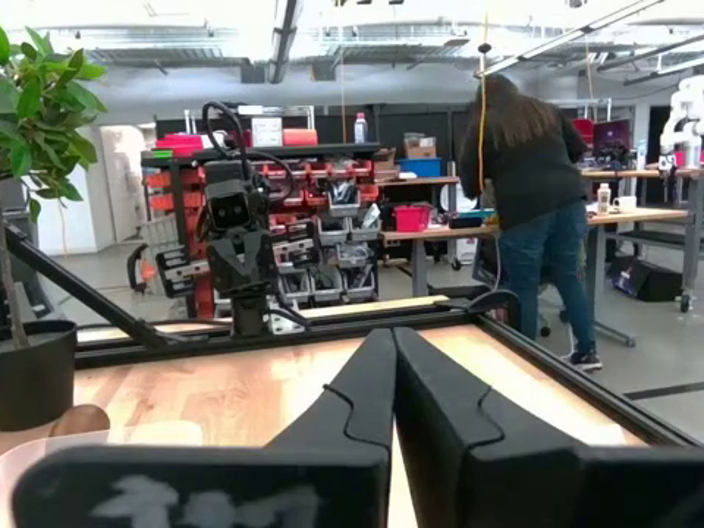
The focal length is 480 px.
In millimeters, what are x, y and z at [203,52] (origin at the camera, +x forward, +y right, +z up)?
(4583, -1460, 2072)

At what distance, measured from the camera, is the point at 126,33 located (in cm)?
443.0

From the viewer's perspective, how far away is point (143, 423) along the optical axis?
51.0 centimetres

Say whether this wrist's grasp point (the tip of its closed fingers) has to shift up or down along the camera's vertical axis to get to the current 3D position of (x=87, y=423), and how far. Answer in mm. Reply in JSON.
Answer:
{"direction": "down", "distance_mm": 141}

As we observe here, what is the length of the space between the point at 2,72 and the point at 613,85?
18.653ft

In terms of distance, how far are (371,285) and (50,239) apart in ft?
12.929

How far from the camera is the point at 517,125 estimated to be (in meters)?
2.002

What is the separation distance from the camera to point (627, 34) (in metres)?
4.759

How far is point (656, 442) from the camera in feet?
1.399

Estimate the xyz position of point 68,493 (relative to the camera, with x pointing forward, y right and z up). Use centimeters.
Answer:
(3.5, -2.1, -1.7)

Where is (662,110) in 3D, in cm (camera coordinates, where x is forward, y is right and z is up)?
(457.5, 299.4, 148.0)

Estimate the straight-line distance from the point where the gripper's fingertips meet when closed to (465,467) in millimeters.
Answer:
52

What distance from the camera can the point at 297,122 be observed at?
11.778 ft

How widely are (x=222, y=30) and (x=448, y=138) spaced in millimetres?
2435

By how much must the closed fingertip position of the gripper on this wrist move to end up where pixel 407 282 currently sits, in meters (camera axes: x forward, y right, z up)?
(3.395, 0.394, -0.118)

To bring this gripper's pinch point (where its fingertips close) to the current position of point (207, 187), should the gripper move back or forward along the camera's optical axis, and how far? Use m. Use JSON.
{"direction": "forward", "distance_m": 0.442}

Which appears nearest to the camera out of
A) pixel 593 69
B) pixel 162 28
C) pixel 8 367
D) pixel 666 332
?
pixel 8 367

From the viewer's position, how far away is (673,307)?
10.741 feet

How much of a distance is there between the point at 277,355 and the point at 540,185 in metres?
1.681

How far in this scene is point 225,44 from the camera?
4565 mm

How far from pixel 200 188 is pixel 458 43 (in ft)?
11.491

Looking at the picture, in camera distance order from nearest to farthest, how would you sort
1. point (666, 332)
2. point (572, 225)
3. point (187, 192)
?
point (572, 225)
point (187, 192)
point (666, 332)

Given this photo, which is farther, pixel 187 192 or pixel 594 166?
pixel 594 166

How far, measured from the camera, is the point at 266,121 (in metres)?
2.157

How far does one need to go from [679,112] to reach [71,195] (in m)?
3.545

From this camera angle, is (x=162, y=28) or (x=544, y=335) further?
(x=162, y=28)

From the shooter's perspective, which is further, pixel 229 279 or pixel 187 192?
pixel 187 192
